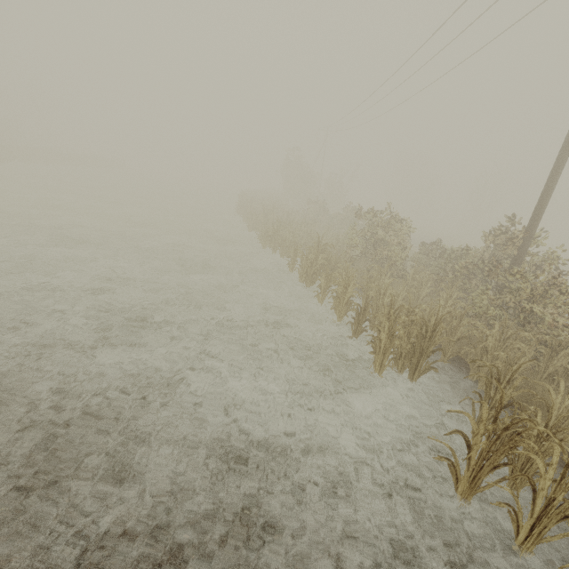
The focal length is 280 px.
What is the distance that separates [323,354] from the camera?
7281 millimetres

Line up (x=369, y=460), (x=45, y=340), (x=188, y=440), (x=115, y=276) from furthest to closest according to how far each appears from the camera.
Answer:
(x=115, y=276)
(x=45, y=340)
(x=369, y=460)
(x=188, y=440)

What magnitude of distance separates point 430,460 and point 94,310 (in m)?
7.90

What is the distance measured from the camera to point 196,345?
6562 millimetres

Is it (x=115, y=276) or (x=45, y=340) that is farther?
(x=115, y=276)

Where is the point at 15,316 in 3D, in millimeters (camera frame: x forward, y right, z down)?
(6254, -5912, 713)

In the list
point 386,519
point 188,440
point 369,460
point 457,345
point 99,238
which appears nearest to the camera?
point 386,519

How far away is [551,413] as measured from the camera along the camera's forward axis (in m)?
4.02

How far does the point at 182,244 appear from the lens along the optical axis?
14.4 meters

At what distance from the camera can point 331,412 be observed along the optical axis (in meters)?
5.39

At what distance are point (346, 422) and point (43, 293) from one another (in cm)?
804

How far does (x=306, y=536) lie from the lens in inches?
134

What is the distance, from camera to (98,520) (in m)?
3.16

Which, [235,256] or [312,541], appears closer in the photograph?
[312,541]

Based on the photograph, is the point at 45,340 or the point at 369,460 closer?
the point at 369,460

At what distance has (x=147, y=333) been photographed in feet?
21.7

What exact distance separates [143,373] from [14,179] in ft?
96.1

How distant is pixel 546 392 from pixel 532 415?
624mm

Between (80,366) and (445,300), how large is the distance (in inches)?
351

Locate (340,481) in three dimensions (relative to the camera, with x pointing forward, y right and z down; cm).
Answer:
(415, 82, 287)

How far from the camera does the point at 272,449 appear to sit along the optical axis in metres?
4.41
